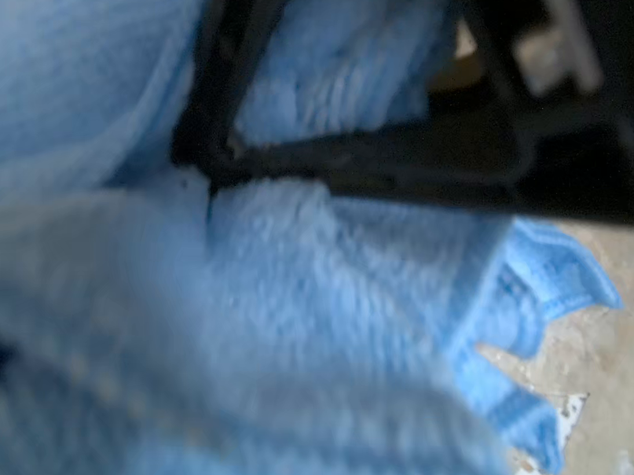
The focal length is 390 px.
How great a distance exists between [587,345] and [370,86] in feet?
0.359

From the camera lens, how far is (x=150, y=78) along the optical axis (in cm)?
5.8

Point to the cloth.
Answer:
(220, 312)

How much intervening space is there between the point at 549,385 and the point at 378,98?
101mm

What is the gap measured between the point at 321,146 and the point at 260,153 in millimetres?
11

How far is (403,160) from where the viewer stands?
0.060m

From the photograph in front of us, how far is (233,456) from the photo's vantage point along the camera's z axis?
0.155ft

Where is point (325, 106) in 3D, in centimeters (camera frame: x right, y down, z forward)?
(0.1, -2.0, 6.4)

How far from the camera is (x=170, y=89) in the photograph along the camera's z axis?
5.9cm

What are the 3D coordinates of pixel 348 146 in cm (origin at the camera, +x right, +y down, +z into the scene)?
(0.5, -1.4, 6.4)

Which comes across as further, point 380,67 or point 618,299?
point 618,299

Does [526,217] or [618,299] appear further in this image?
[618,299]

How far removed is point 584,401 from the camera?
119mm

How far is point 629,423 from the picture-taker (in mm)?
120

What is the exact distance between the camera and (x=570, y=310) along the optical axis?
0.402 feet

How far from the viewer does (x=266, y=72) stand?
64 millimetres
